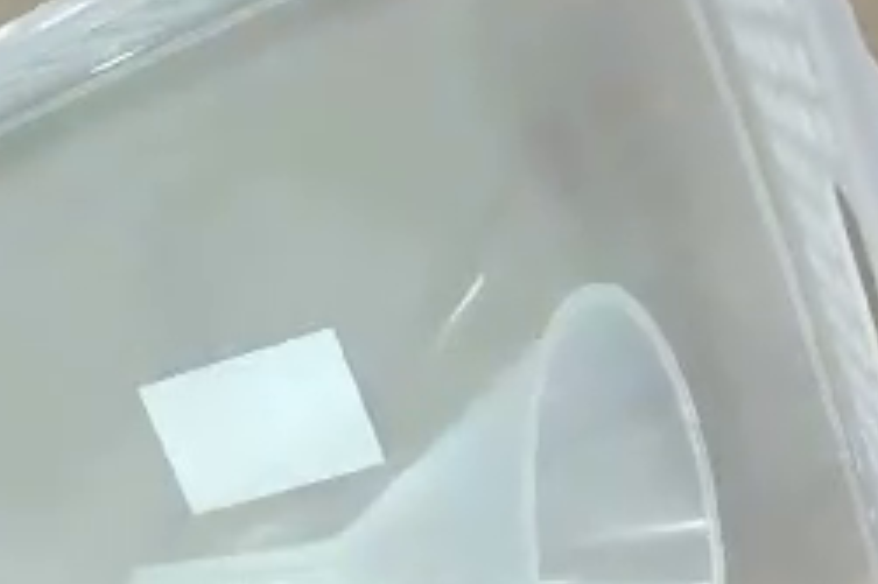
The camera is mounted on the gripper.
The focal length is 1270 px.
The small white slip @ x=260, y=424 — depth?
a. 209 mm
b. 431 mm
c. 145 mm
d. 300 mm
d. 300 mm
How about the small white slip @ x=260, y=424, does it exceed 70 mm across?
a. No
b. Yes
a. No
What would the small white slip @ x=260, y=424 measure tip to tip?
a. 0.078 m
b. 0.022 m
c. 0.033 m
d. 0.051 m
d. 0.051 m
